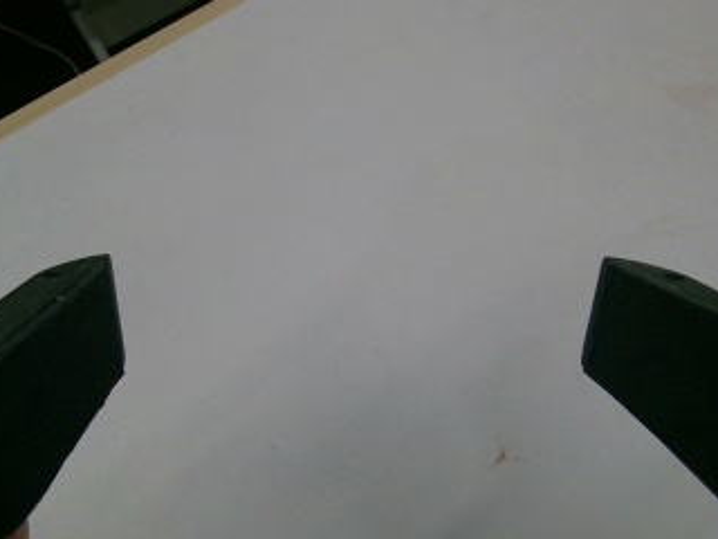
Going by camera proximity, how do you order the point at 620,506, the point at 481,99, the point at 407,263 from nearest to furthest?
the point at 620,506 < the point at 407,263 < the point at 481,99

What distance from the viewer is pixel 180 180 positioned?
306 mm

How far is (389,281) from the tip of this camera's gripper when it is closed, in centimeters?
12.0

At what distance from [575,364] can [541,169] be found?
10.9 cm

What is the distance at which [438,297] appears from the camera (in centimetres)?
22.1

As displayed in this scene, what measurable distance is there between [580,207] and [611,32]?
0.505 ft

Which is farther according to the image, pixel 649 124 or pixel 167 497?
pixel 649 124

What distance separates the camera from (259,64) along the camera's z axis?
0.38 meters

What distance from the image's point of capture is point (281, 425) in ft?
0.65

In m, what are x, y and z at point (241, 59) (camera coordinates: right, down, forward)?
(-0.096, -0.171, 0.388)

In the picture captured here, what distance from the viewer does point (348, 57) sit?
35.9cm

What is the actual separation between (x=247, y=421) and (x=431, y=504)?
0.08 meters

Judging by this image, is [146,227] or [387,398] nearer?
[387,398]

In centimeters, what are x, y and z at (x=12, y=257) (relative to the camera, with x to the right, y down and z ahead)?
(-22.0, -0.8, 29.0)

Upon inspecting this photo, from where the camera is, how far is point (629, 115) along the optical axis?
271mm

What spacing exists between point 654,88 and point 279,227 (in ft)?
0.72

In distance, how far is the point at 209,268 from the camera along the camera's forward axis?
25.5cm

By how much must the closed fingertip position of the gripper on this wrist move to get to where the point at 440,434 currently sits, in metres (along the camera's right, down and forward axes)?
(0.030, 0.060, 0.073)

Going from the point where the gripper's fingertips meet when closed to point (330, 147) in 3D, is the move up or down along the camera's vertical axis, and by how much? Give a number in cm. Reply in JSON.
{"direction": "up", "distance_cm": 7.7}

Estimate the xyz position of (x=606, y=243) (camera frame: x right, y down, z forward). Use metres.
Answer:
(0.109, -0.011, 0.224)

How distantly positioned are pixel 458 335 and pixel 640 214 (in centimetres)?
10.2

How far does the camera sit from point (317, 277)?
239 millimetres

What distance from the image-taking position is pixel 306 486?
18.1 cm

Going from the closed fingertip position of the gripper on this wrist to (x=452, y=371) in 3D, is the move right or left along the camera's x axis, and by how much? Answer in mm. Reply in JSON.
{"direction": "right", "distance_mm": 37}

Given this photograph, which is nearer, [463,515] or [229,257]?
[463,515]

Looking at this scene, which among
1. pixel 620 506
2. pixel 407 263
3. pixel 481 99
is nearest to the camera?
pixel 620 506

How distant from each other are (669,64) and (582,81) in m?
0.05
